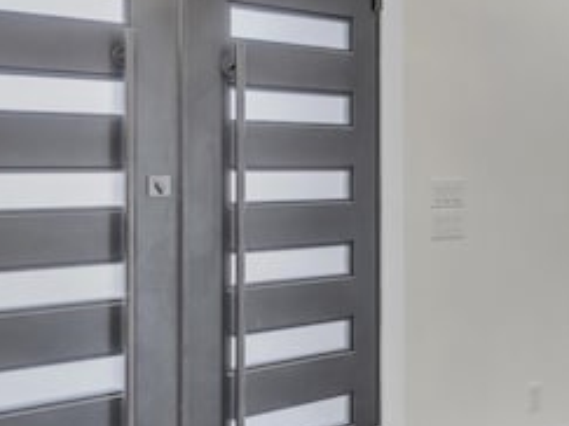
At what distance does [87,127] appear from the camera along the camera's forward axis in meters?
2.22

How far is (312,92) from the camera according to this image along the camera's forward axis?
2.48 m

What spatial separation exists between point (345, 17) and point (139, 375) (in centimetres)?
129

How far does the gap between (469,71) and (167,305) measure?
1.38m

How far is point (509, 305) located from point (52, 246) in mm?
1686

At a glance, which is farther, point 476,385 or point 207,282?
point 476,385

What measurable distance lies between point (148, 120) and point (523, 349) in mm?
1740

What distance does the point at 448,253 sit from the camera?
2761 mm

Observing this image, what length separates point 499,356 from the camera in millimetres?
2901

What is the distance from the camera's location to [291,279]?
8.22 ft

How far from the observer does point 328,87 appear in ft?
8.15

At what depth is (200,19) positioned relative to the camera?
2.31 meters

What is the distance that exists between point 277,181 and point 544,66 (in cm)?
130

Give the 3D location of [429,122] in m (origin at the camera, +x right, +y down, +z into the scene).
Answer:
(0.54, -0.34, 2.69)

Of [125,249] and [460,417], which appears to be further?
[460,417]

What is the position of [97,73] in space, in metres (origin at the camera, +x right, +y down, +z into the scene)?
(-0.50, -0.40, 2.22)

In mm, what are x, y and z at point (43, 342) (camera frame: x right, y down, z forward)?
(-611, 337, 2227)

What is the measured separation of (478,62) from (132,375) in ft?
5.35

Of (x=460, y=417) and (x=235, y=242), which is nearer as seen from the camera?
(x=235, y=242)

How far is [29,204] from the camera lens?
7.20ft

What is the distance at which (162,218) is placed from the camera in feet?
7.58
